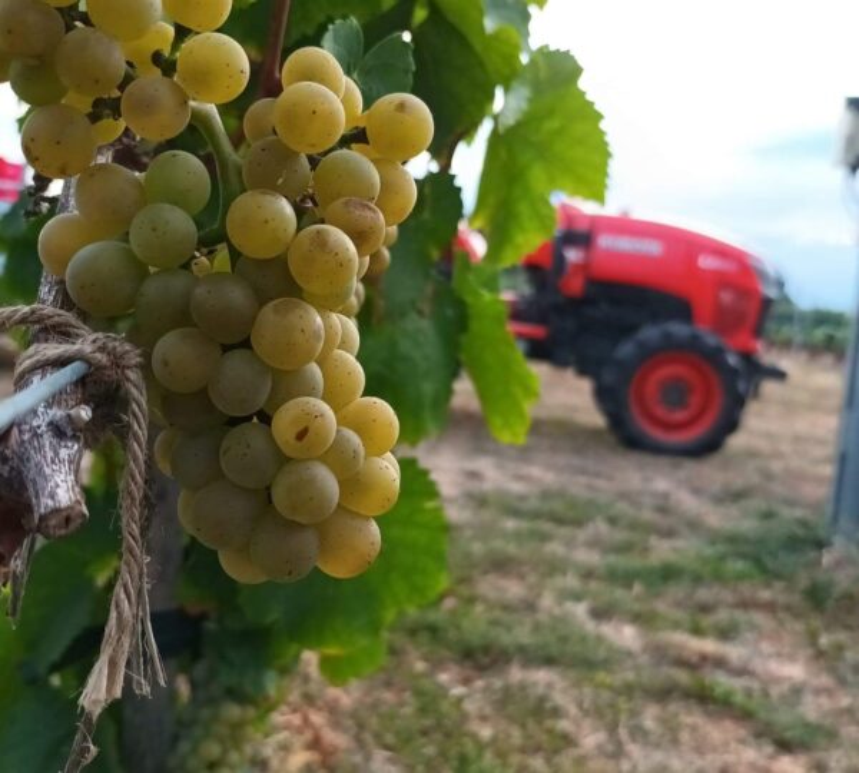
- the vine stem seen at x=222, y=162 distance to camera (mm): 318
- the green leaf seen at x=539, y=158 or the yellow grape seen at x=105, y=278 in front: yellow grape
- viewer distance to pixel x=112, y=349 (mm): 295
